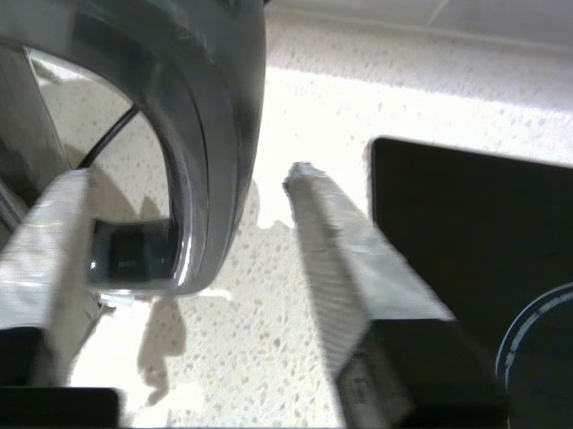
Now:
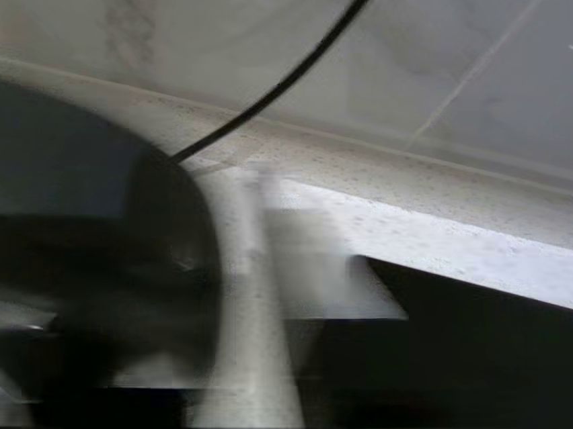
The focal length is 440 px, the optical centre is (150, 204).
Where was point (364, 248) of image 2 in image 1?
[387, 132]
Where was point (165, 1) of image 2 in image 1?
out of view
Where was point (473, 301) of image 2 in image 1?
[500, 173]
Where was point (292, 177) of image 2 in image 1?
[311, 69]
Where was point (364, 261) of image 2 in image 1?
[388, 143]
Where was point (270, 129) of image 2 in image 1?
[286, 18]
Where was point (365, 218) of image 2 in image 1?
[387, 103]
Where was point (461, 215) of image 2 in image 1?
[487, 91]
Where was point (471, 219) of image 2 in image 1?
[497, 95]
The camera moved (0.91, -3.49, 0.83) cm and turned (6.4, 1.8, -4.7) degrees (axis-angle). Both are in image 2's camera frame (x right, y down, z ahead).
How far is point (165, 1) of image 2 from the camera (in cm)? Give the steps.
Match in image 1: out of view, so can't triangulate
Estimated depth ≈ 25.8 cm
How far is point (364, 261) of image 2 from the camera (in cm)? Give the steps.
Match in image 1: (388, 143)
Lens distortion: small
With the camera's turn undone = (388, 143) rotated by (-6.4, -1.8, 4.7) degrees = (371, 212)
Shift in y = 212 - 261 = -49 px
Pixels from centre = 212 - 204 = 8 px
Depth = (focal length * move down - pixels from centre * move ahead) / shift = (440 * (-3.49) - 8 * 0.83) / (-49) = (-1535.6 - 6.64) / (-49) = -1542.24 / (-49) = 31.5 cm
